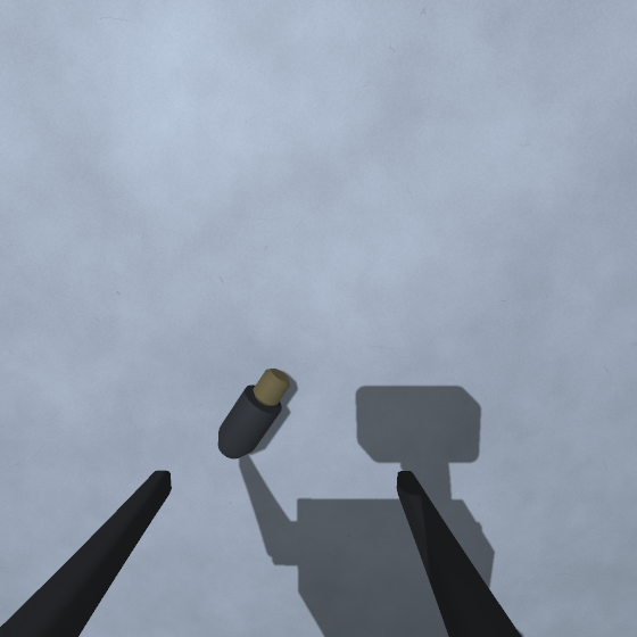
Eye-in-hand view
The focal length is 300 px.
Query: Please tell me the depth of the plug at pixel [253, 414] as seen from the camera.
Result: 12.8 cm
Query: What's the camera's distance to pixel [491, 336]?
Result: 14.0 cm
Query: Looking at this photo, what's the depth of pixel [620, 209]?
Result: 12.9 cm
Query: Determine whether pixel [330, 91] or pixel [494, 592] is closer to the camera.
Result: pixel [330, 91]
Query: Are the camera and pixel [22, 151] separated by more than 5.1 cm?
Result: yes
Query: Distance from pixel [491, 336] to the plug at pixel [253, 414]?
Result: 11.5 cm
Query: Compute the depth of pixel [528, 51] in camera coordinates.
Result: 11.7 cm
